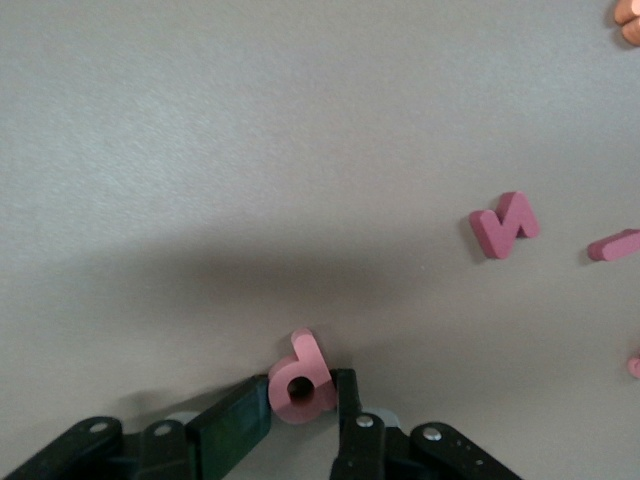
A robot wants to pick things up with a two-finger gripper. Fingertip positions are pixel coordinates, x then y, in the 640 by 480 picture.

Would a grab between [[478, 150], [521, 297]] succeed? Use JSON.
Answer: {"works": true}

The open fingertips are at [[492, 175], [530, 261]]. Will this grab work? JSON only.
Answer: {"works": true}

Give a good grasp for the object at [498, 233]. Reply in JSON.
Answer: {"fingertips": [[456, 251], [545, 198]]}

